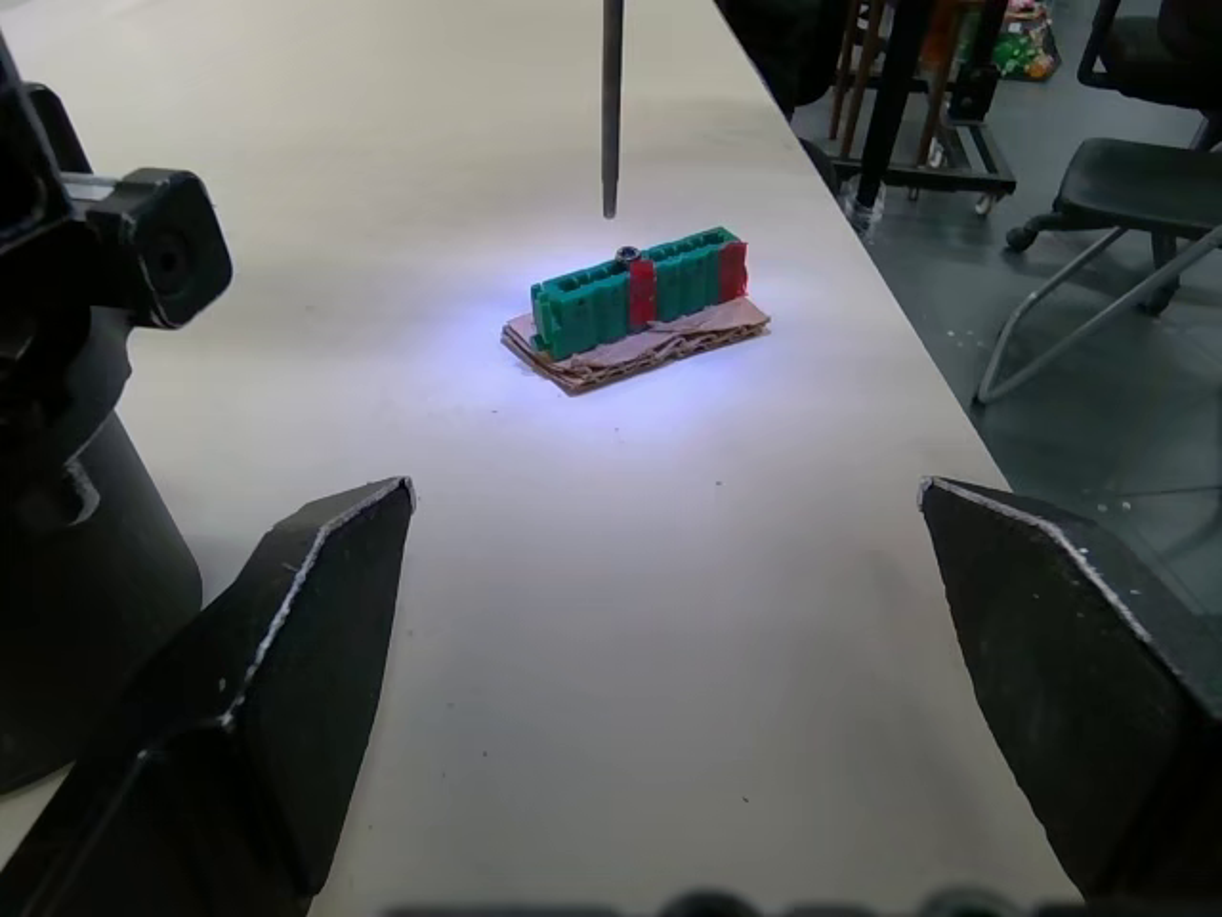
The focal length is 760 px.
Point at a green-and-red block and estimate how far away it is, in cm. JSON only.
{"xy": [592, 306], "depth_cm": 15.4}
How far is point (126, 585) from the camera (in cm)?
9.4
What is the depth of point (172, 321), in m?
0.073
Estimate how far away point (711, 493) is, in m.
0.128
